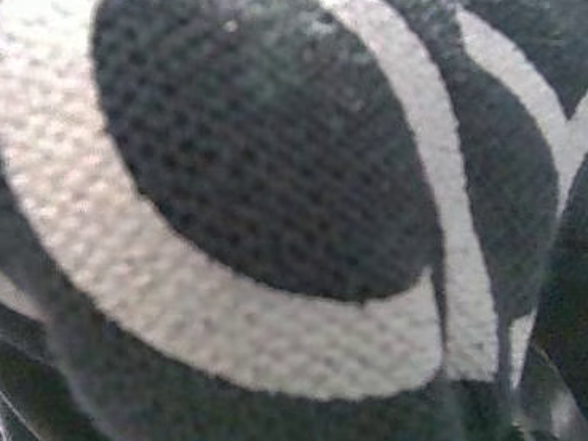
Measured in 3D, the distance from pixel (37, 208) to pixel (398, 328) is 0.03 m.
Pixel (398, 328) appears at a camera distance of 0.05 m.
Pixel (171, 240) is at a depth of 0.05 m.
Pixel (29, 168) sits 0.04 m from the camera.
